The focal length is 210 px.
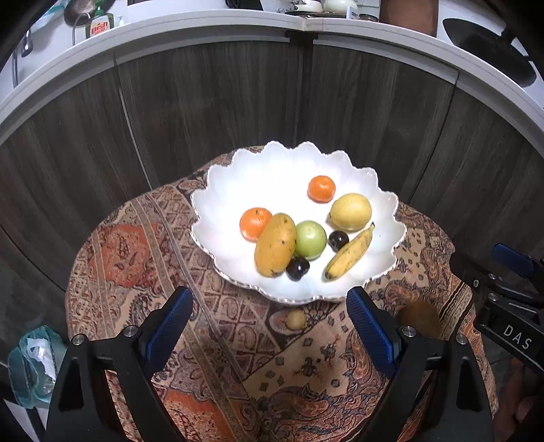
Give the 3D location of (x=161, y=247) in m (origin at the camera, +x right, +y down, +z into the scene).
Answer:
(-0.161, 0.024, 0.282)

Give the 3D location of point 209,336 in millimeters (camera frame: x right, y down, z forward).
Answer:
(-68, 118, 206)

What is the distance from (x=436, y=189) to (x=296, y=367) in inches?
16.57

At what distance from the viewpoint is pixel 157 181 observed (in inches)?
16.47

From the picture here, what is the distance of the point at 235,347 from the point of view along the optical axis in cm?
20.1

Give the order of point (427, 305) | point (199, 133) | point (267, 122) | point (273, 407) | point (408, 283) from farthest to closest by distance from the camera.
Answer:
point (267, 122) > point (199, 133) > point (408, 283) > point (427, 305) > point (273, 407)

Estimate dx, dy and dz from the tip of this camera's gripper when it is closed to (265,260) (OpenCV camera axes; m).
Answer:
(-0.005, -0.002, 0.098)

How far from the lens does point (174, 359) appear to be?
0.18 metres

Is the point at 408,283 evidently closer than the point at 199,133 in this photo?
Yes

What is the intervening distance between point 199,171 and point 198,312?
0.963ft

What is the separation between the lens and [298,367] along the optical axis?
0.19m

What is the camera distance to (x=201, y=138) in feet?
1.39

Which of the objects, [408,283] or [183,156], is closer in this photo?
[408,283]

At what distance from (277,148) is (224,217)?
16.0 centimetres

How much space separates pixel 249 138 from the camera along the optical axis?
0.51 m

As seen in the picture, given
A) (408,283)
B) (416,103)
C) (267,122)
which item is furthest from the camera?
(267,122)

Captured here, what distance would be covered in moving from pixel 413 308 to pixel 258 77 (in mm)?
535

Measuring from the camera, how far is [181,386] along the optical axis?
16.2 centimetres

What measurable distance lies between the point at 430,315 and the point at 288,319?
16.9 centimetres

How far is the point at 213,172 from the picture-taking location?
295 millimetres

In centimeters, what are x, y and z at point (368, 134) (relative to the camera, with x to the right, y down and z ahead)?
(22.5, -22.0, 40.2)

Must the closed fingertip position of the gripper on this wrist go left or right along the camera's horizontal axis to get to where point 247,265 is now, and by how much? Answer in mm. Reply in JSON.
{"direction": "left", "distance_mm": 27}

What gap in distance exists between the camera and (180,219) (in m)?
0.32

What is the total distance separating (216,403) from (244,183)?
0.31m

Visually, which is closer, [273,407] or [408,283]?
[273,407]

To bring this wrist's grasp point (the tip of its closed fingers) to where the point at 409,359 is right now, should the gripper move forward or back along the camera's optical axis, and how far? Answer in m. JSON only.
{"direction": "back", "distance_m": 0.080}

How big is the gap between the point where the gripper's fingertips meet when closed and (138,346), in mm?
87
